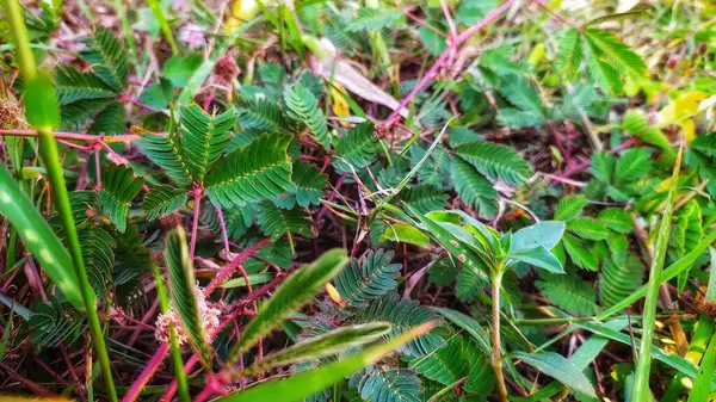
The yellow leaf at (x=681, y=109) sits 34.3 centimeters from the camera.
Depth-wise, the pink stem at (x=196, y=220) exceeds the green leaflet at (x=321, y=346) by 6.1 centimeters.
The dark green foliage at (x=252, y=173) is at a depth of 23.5 centimeters.
The pink stem at (x=196, y=220) lies at a distance from the fern-like compound leaf at (x=290, y=298) of about 7.6 centimeters.
The spot at (x=654, y=35) lies at roughly 40.6 centimeters from the camera.
Weighing the spot at (x=75, y=267) against the spot at (x=571, y=53) for camera distance, the nearer is the spot at (x=75, y=267).
Measured point to point, the yellow leaf at (x=681, y=109) and the spot at (x=654, y=35) are 8.6 centimeters apart.
